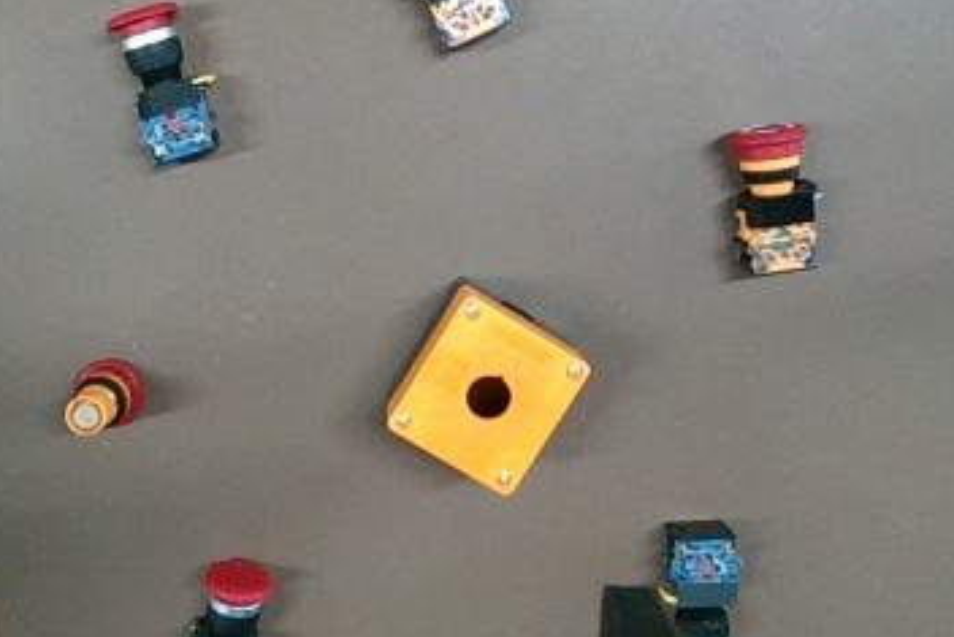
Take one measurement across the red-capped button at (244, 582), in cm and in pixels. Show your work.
True span ≈ 3.6 cm
Opposite edges: (207, 582), (275, 582)
Span in pixels = 275 − 207 = 68 px
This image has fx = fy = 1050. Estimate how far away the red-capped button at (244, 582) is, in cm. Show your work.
Depth = focal length × true span / span in pixels = 1050 × 3.6 / 68 = 55.6 cm
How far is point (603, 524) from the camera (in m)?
0.584
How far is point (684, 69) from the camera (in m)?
0.548
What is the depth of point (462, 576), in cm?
59.0
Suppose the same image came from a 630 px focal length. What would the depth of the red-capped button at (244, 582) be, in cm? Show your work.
Depth = focal length × true span / span in pixels = 630 × 3.6 / 68 = 33.4 cm
